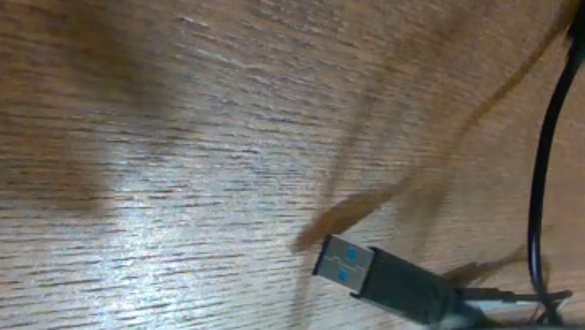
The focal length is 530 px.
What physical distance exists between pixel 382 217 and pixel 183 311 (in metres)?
0.062

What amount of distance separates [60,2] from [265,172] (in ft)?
0.183

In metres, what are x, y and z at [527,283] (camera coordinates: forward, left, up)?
(0.259, -0.114, -0.058)

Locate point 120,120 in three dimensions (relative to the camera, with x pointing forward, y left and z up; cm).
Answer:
(8.9, 3.0, 0.8)

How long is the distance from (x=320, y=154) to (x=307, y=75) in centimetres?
2.2

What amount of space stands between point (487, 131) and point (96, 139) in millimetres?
117

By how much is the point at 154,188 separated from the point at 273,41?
1.42 inches

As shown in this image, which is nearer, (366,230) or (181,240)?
(181,240)

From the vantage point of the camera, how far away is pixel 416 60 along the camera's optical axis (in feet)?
0.410

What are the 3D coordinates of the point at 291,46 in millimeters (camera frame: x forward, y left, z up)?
(102, 0, 23)

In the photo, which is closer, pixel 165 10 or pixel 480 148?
pixel 165 10

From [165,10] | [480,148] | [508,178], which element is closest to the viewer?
[165,10]

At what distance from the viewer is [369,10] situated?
0.108 metres

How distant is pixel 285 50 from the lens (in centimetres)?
10.1

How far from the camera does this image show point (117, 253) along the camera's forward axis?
10.3cm

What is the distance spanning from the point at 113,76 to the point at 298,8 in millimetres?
36

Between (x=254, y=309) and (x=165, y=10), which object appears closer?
(x=165, y=10)

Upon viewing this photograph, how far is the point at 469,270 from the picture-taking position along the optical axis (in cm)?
21.0

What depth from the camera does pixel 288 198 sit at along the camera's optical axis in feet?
0.408

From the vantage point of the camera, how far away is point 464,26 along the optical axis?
128 mm

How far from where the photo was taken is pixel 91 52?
3.14 inches

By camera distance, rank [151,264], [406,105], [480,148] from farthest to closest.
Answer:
[480,148], [406,105], [151,264]

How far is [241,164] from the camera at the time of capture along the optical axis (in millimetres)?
110
